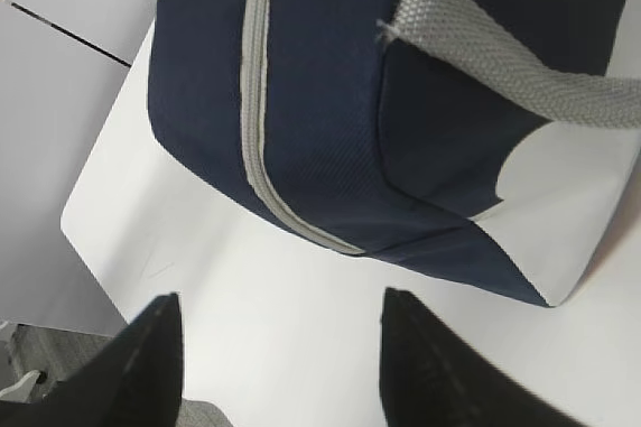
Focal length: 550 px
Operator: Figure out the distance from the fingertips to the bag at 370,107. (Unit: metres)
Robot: 0.061 metres
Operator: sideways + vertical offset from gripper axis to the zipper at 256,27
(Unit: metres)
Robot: 0.005 metres left and 0.056 metres up
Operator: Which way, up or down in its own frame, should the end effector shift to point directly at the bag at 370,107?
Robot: up
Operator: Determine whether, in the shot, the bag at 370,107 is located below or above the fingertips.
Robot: above
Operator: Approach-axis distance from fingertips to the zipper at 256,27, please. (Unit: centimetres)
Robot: 7.3 centimetres
